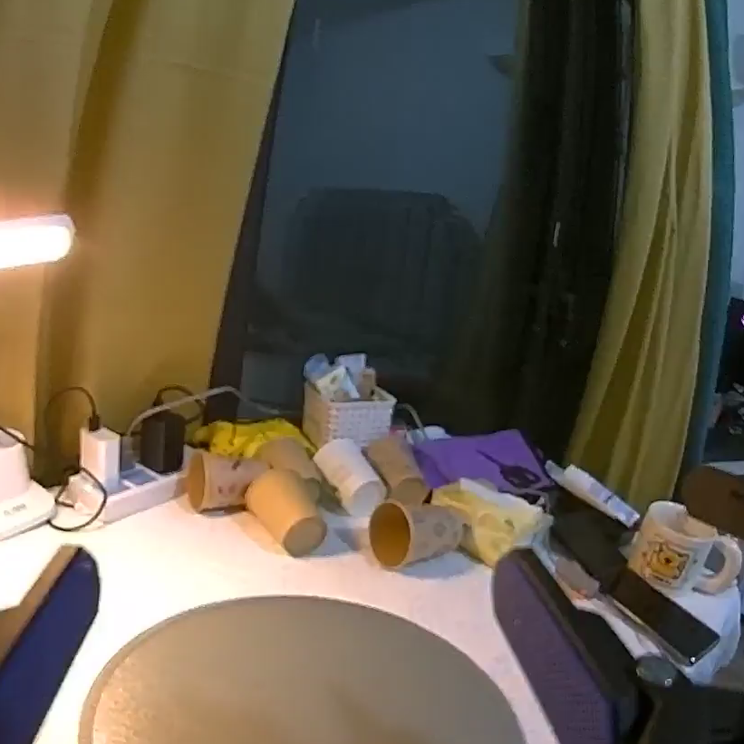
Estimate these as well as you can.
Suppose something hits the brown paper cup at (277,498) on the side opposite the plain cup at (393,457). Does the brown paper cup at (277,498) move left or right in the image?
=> right
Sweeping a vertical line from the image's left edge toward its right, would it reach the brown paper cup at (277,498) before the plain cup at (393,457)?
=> yes
